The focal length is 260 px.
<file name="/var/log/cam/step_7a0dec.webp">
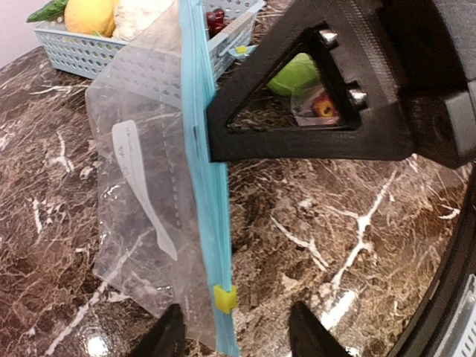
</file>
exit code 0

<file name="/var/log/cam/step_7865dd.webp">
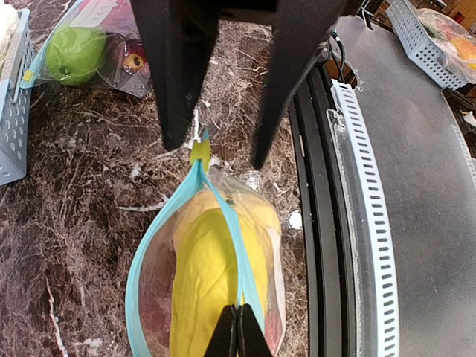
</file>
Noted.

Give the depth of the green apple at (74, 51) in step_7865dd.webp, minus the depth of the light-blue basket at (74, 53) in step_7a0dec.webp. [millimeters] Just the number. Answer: -61
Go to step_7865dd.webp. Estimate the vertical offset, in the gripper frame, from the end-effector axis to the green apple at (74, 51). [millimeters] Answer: 123 up
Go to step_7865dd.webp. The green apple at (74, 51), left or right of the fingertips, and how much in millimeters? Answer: 163 to the left
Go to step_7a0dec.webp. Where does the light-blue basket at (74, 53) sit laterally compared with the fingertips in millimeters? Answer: 211 to the left
